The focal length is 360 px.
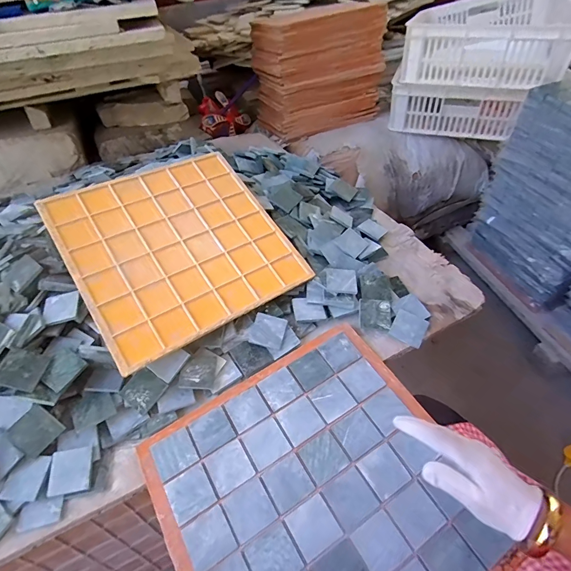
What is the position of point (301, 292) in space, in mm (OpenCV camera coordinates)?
(27, 12, 598)

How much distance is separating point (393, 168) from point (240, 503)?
1021 mm

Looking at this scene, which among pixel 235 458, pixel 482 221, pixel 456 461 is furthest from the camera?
pixel 482 221

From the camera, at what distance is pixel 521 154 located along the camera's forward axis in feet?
3.296

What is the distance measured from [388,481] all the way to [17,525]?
44.0 cm

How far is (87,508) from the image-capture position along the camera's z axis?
0.429 meters

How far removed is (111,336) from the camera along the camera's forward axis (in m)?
0.484

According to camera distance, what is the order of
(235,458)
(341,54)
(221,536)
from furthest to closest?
(341,54) → (235,458) → (221,536)

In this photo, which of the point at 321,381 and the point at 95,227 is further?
the point at 95,227

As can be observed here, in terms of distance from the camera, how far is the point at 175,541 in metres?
0.397

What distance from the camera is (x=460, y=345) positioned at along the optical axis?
40.55 inches

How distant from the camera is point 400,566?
373 mm

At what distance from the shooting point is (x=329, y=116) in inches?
45.56

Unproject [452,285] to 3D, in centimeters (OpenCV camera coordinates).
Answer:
(28.5, 0.0, 60.7)

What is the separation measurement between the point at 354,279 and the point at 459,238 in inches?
36.27

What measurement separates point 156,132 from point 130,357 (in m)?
0.886

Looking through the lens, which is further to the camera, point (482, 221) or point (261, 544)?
point (482, 221)

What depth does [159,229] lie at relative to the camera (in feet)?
1.900

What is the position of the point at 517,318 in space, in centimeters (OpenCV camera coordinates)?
(70.7, 10.0, 108.5)

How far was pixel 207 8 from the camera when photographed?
2109mm

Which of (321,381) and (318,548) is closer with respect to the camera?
(318,548)

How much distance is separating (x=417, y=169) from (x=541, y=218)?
14.80 inches

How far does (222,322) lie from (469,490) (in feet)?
1.160
